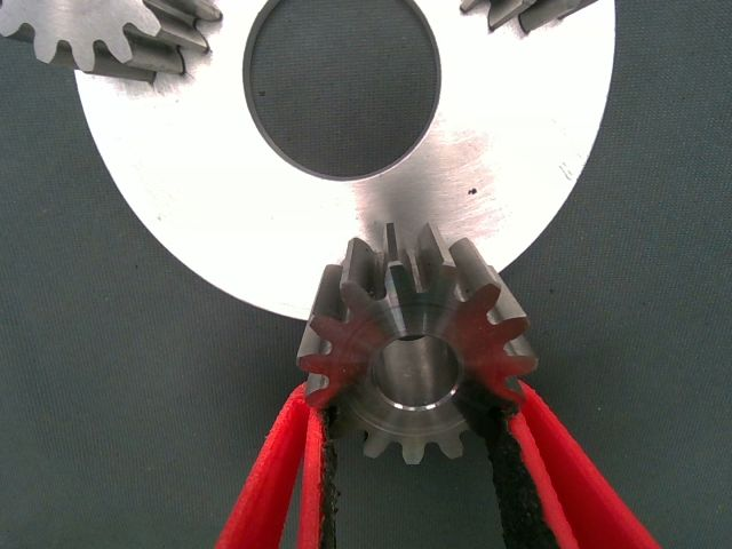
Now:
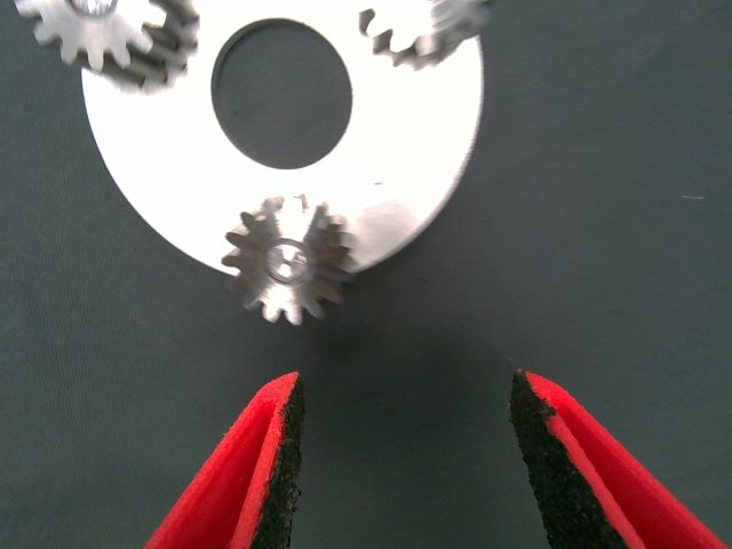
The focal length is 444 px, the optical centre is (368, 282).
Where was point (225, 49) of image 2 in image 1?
[261, 19]
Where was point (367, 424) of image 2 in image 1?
[420, 477]
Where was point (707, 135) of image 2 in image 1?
out of view
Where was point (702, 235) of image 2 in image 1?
out of view
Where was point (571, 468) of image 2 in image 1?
on the gripper
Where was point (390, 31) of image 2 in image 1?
out of view
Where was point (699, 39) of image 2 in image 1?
out of view
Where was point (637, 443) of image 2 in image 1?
out of view
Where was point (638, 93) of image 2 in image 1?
out of view
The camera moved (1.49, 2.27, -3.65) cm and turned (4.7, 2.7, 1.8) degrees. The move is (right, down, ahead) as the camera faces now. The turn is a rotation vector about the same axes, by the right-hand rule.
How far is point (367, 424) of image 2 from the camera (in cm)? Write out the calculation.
In image 1: (420, 477)
Lens distortion: small
Corrected for the turn = (420, 477) rotated by (-4.7, -2.7, -1.8) degrees = (407, 520)
Shift in y = 520 - 424 = 96 px
Pixels from centre = 520 - 282 = 238 px
Depth = (focal length * move down - pixels from centre * move ahead) / shift = (444 * 2.27 - 238 * (-3.65)) / 96 = (1007.88 - (-868.7)) / 96 = 1876.58 / 96 = 19.5 cm
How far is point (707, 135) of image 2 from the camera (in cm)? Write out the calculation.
In image 1: out of view, so can't triangulate
Depth by eye ≈ 17.0 cm
